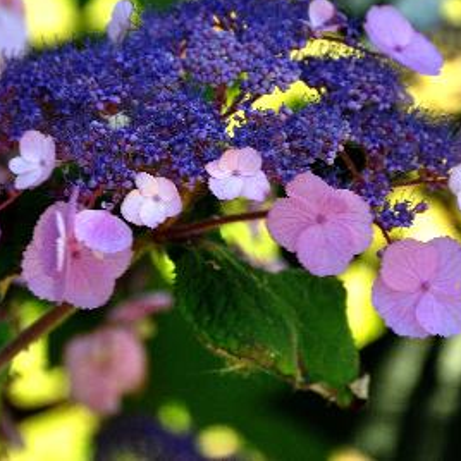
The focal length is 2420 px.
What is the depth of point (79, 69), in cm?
61.4
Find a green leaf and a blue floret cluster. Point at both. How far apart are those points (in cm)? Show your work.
Green leaf: pixel (269, 320), depth ≈ 63.7 cm
Blue floret cluster: pixel (208, 102), depth ≈ 60.5 cm
Offset in the image plane ≈ 5.9 cm
Depth offset = 63.7 - 60.5 = 3.2 cm
Straight-line distance = √(offset in the image plane² + depth offset²) = √(5.9² + 3.2²) = 6.7 cm
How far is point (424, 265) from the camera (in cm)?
60.3
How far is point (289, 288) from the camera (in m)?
0.661
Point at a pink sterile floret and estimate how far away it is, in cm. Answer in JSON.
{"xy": [76, 255], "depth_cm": 59.5}
